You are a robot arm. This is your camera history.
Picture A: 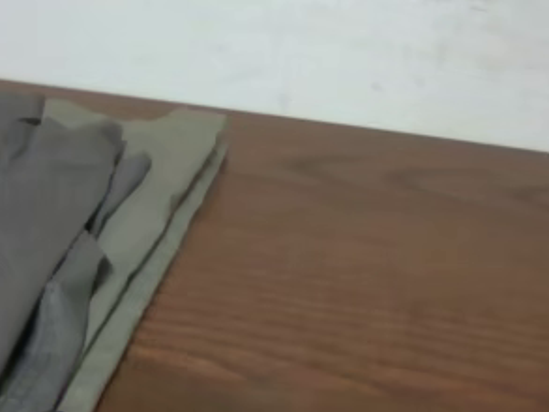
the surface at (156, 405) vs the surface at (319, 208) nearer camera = The surface at (156, 405).
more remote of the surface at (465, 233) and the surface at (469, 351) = The surface at (465, 233).
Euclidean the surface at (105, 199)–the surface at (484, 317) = 10 inches.
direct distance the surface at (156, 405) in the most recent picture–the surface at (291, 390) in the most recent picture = 3 inches.
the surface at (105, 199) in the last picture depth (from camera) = 16 inches.
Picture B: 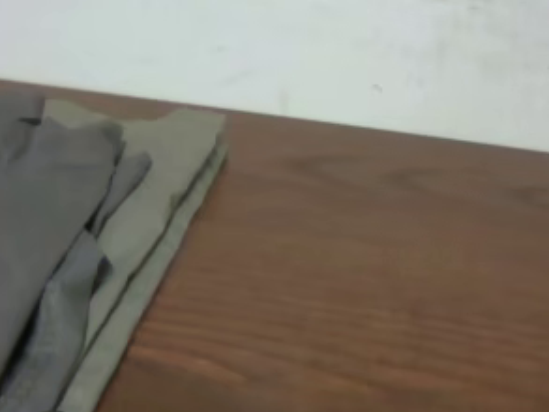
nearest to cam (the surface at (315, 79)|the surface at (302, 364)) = The surface at (302, 364).
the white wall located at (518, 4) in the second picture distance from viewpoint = 21 inches.
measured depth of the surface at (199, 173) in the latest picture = 19 inches.
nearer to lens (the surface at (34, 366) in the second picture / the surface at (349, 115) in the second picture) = The surface at (34, 366) in the second picture.
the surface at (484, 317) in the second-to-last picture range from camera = 15 inches.
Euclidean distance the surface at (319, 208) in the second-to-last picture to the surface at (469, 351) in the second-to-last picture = 7 inches.
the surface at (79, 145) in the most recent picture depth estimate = 18 inches.
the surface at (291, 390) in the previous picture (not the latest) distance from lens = 13 inches.
